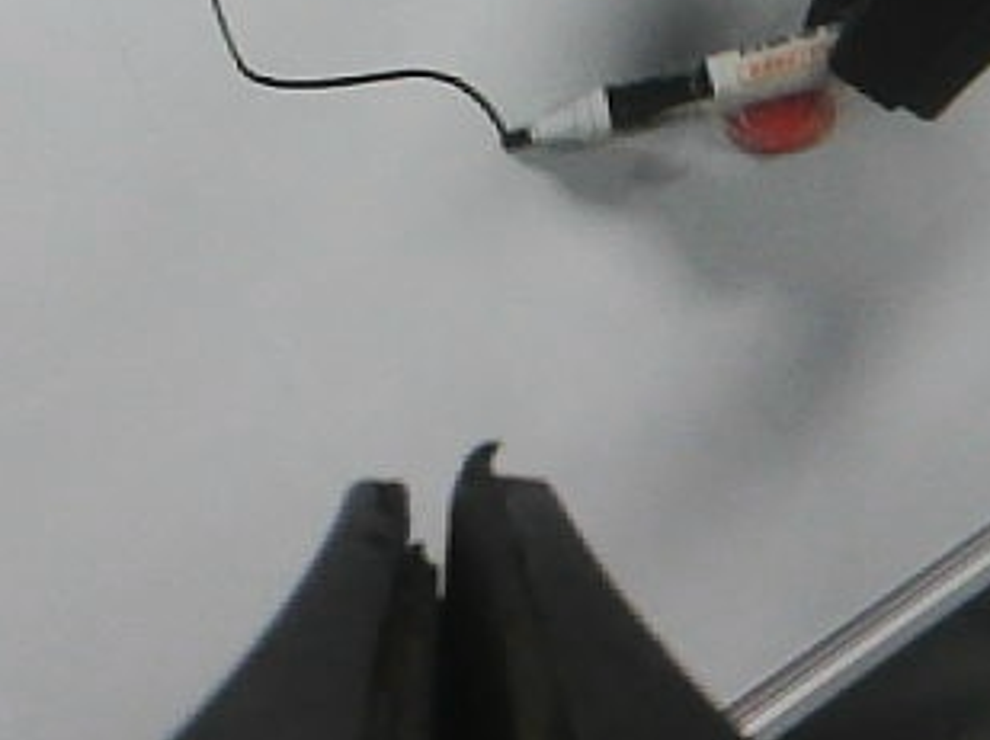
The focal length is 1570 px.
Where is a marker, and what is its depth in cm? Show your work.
Position in the image: (792, 65)
Endpoints: (508, 135), (828, 55)
Size in pixels = sqrt((828 - 508)**2 + (135 - 55)**2) = 330 px
Physical size ~ 8.6 cm
Distance from the camera = focal length * physical size / size in pixels = 1570 * 8.6 / 330 = 40.9 cm
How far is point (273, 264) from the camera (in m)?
0.398
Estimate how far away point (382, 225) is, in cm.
41.1
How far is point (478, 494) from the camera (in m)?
0.123
